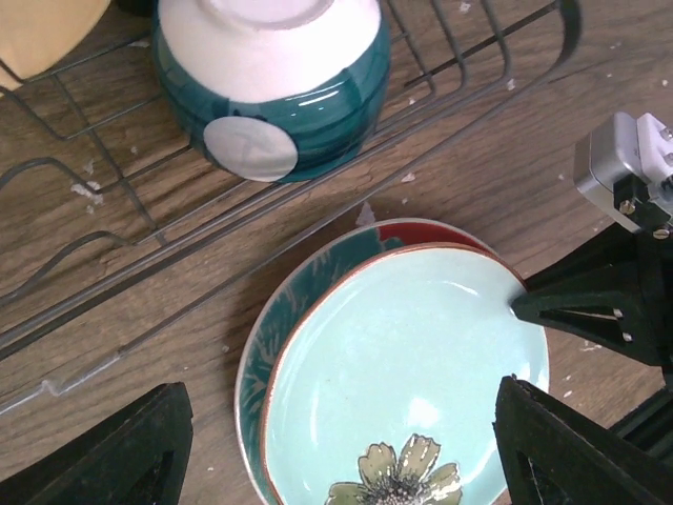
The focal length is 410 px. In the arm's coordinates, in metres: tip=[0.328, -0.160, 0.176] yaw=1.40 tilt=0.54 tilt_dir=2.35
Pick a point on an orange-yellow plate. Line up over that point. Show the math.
Orange-yellow plate: pixel (43, 31)
Spot straight below the gripper: (258, 319)
Gap right in the picture ≈ -0.094 m
Gap up in the picture ≈ 0.133 m
Picture right, in the arm's axes = (cos(yaw), sin(yaw)) = (cos(1.40), sin(1.40)) = (0.170, 0.985)
Picture up, in the arm's axes = (-sin(yaw), cos(yaw)) = (-0.985, 0.170)
Move = gap right × picture right + gap up × picture up = -0.094 × (0.170, 0.985) + 0.133 × (-0.985, 0.170) = (-0.147, -0.070) m
Target = tip + move = (0.328, -0.160) + (-0.147, -0.070) = (0.181, -0.230) m
Length of the move = √((-0.147)² + (-0.070)²) = 0.163 m
Lined up before moving (within 0.02 m)? 0.163 ≥ 0.02, so no
